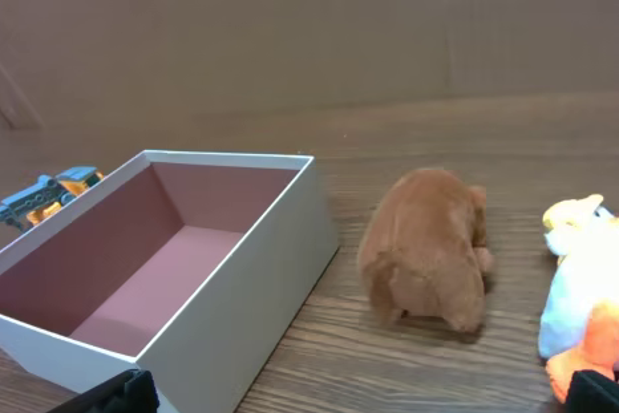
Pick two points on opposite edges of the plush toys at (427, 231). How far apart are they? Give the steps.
Real size ≈ 9.6 cm
Edges: (420, 315), (434, 169)
Apparent size = √((434 − 420)² + (315 − 169)²) = 147 px
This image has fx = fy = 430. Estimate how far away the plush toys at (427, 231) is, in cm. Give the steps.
Distance from the camera = focal length × real size / apparent size = 430 × 9.6 / 147 = 28.1 cm
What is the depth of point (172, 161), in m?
0.380
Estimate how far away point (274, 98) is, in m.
0.676
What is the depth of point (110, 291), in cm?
37.6
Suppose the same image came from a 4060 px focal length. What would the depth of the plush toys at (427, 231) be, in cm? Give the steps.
Distance from the camera = focal length × real size / apparent size = 4060 × 9.6 / 147 = 265.1 cm
